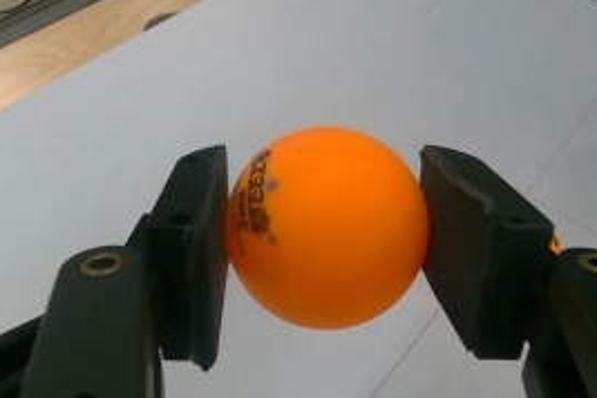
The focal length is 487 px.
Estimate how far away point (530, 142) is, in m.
0.31
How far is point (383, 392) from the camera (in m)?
0.21
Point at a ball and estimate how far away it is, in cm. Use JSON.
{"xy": [327, 229], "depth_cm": 8.9}
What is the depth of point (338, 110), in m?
0.33
